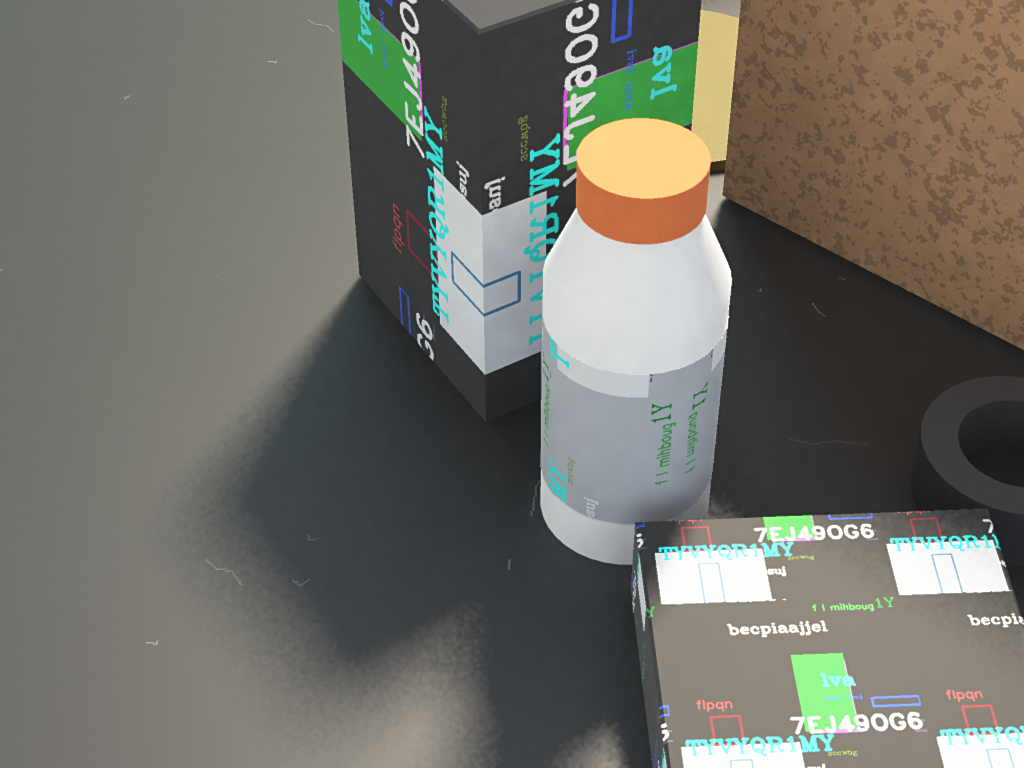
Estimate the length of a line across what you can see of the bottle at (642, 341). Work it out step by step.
Real size ≈ 4.4 cm
Endpoints: (542, 338), (725, 344)
Apparent size = √((725 − 542)² + (344 − 338)²) = 183 px
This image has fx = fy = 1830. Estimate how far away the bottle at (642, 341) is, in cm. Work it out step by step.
Depth = focal length × real size ÷ apparent size = 1830 × 4.4 ÷ 183 = 44.0 cm
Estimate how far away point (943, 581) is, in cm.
43.2
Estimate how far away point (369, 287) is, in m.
0.552
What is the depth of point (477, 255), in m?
0.470
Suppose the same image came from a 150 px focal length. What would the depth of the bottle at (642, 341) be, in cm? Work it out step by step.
Depth = focal length × real size ÷ apparent size = 150 × 4.4 ÷ 183 = 3.6 cm
